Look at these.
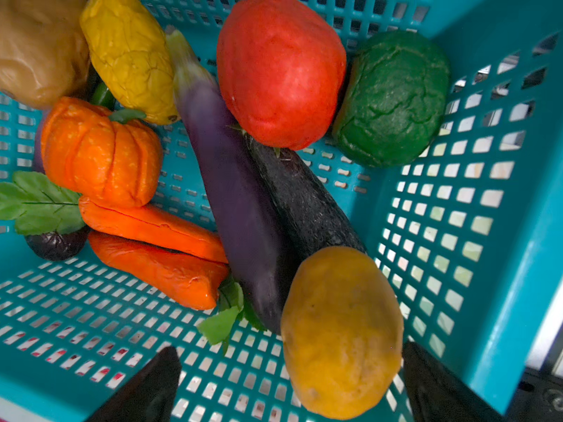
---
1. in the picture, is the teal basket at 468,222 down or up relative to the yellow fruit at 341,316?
Up.
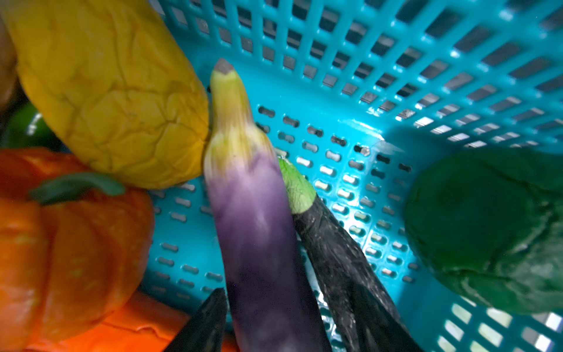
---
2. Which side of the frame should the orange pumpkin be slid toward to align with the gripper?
Right.
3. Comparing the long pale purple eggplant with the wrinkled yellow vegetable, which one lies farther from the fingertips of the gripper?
The wrinkled yellow vegetable.
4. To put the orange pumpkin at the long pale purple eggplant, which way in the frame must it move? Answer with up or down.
Down.
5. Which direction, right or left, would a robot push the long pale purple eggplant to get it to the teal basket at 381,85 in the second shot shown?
Right.
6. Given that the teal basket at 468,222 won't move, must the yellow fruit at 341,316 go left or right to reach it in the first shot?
Right.
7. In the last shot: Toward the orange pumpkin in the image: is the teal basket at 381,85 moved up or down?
Down.
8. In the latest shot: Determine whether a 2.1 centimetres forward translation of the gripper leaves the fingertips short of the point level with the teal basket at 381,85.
Yes.
